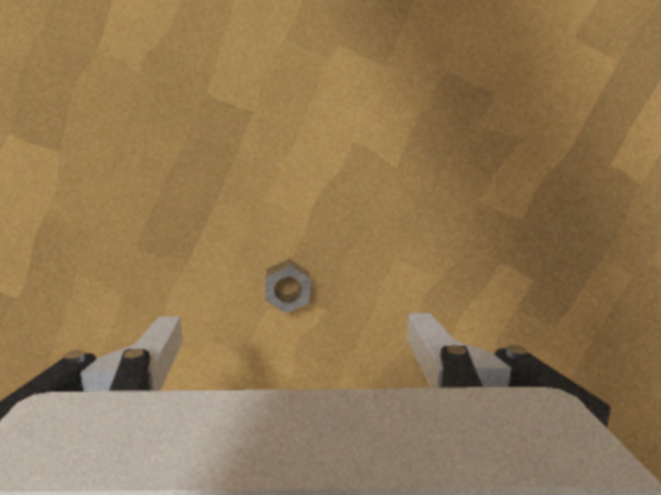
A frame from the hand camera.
- range to the surface at (39, 463): 59 millimetres
- range to the nut seen at (291, 298): 206 millimetres
- range to the surface at (574, 354): 240 millimetres
- range to the surface at (52, 222): 187 millimetres
- range to the surface at (288, 349): 219 millimetres
- range to the surface at (581, 343): 239 millimetres
- the surface at (12, 97) observed depth: 171 millimetres
